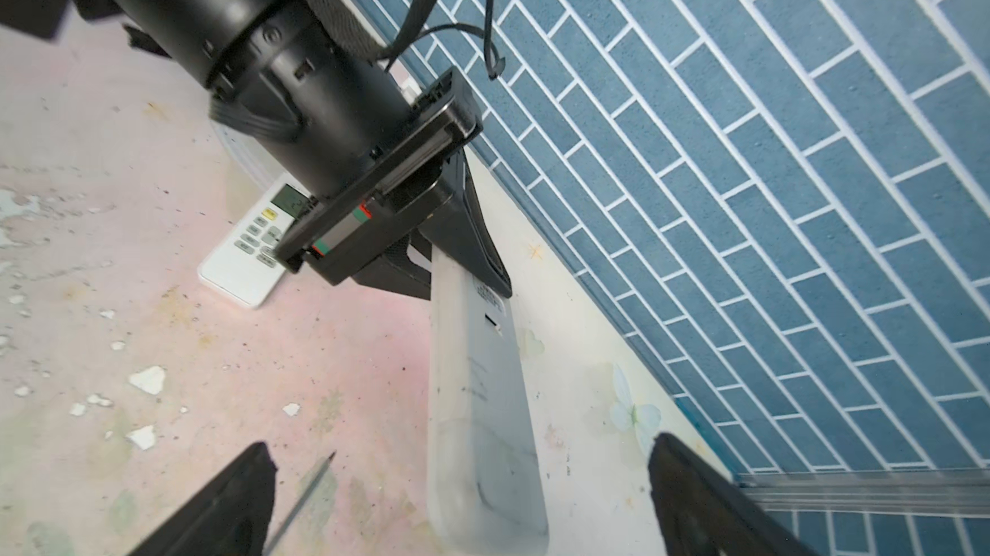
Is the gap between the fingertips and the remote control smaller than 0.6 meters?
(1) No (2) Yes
2
